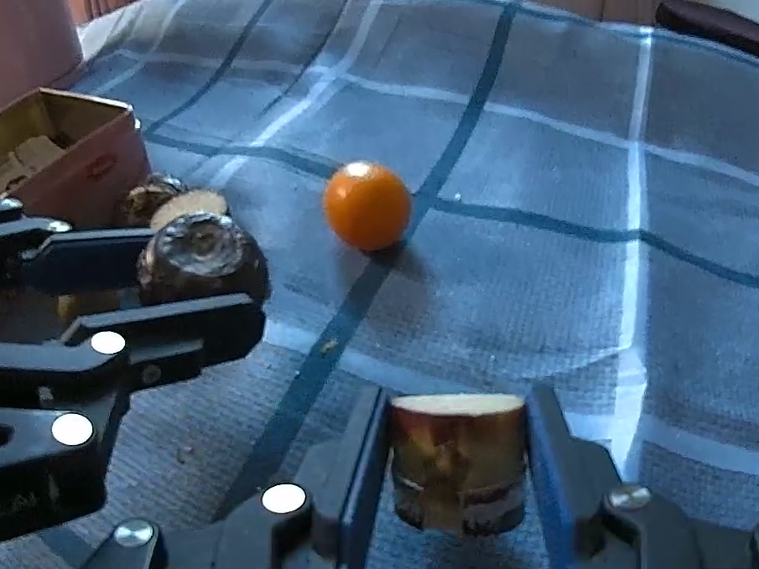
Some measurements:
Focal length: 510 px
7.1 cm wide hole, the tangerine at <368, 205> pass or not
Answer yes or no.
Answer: Yes
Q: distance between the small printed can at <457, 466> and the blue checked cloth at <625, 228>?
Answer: 16 cm
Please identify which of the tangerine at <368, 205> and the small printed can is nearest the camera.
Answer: The small printed can
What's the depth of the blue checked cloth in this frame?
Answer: 23 cm
